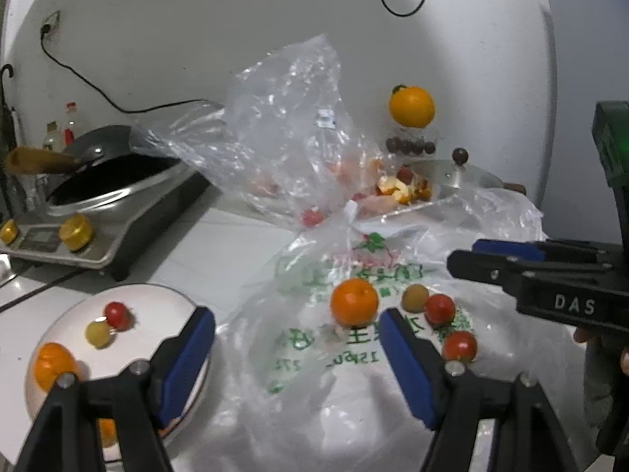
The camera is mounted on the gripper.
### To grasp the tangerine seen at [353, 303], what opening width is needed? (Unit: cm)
That'd be about 4.1 centimeters.

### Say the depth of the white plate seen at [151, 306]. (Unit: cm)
Maybe 22.5 centimeters.

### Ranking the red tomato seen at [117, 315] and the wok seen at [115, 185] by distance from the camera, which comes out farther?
That would be the wok.

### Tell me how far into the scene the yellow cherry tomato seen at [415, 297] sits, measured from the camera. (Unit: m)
0.226 meters.

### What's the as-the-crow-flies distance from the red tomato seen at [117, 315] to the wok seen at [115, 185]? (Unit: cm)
Approximately 21.9 centimeters.

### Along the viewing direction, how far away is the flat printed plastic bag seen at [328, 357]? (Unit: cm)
About 20.0 centimeters.

